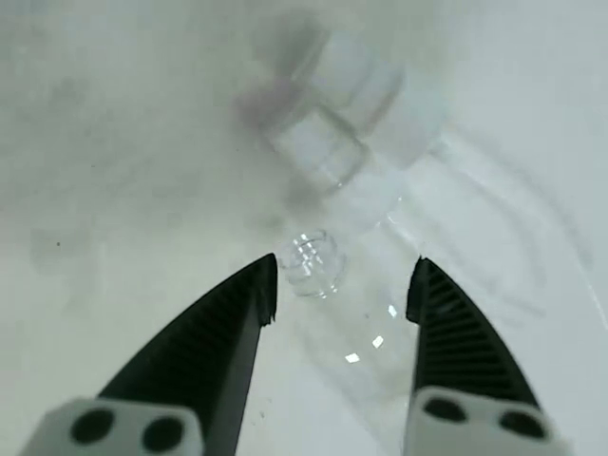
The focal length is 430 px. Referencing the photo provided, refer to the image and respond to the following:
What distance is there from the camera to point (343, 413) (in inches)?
7.49

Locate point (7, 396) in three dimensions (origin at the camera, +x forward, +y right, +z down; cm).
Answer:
(18.1, -13.0, 7.1)

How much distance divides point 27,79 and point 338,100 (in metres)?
0.095

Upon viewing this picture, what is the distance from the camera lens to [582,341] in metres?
0.176

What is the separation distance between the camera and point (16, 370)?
17.5 cm

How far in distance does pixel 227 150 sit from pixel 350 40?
5.1 cm

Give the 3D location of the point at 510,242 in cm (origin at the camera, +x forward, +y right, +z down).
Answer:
(15.6, 7.2, 0.5)

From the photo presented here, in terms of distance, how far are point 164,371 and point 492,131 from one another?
11.8 centimetres

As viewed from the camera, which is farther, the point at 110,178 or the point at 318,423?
the point at 318,423

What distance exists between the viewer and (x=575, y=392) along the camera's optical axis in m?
0.188

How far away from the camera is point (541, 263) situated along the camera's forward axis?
0.160 metres

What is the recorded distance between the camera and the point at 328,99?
0.134 m

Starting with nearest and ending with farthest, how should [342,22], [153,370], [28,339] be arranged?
[153,370] < [342,22] < [28,339]

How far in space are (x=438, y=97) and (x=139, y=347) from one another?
14.5cm

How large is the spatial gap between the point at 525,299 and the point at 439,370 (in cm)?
9.6

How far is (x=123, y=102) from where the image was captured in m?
0.134

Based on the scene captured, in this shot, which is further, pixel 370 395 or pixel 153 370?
pixel 370 395

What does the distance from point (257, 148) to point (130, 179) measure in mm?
44

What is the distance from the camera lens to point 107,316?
0.165 metres

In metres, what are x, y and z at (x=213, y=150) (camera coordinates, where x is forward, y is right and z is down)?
(0.140, -0.033, -0.025)

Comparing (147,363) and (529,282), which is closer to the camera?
(147,363)

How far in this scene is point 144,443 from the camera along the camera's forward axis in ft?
0.223

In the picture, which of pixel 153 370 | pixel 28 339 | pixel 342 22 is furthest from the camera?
pixel 28 339
